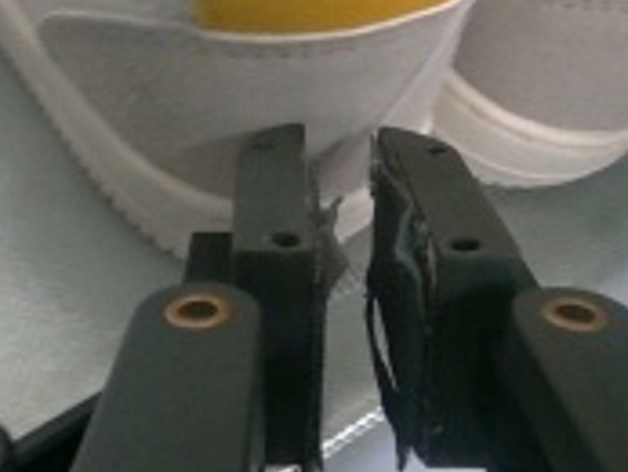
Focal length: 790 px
distance camera pixel <448, 59>
Use inches. Tell me briefly.
=> 4.2 inches or so.
Find the distance between pixel <568, 386> and pixel <324, 128>. Use inches. Tell me briefly.
=> Straight line: 2.0 inches.
depth of pixel <324, 128>
Use inches. Tell me briefly.
=> Close to 4.0 inches.
How much distance lies between pixel <179, 63> and pixel <615, 154>, point to point in inches? Tell me briefly.
=> ~3.7 inches
Which one's nearer, pixel <564, 335> or pixel <615, 154>? Answer in a sentence.
=> Pixel <564, 335> is nearer.
Is the camera closer to pixel <568, 386> than to pixel <179, 63>? Reply YES or NO.
=> YES.
From the camera, how far is pixel <1, 118> in inches? Tell me briefly.
=> Estimated at 5.4 inches.
